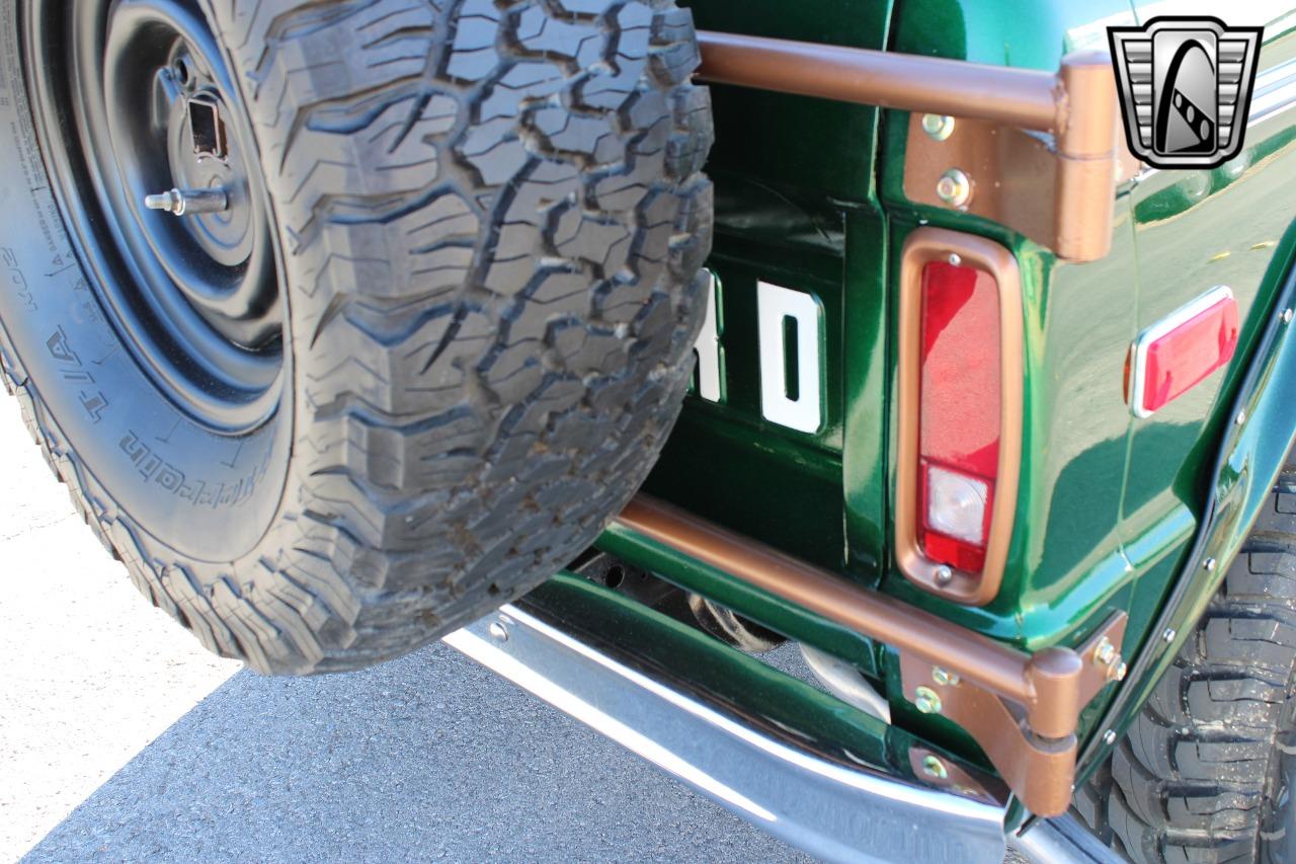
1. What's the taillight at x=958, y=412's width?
8 cm
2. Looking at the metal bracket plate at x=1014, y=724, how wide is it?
12 cm
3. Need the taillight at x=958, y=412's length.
24 cm
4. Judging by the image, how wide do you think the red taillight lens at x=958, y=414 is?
5 cm
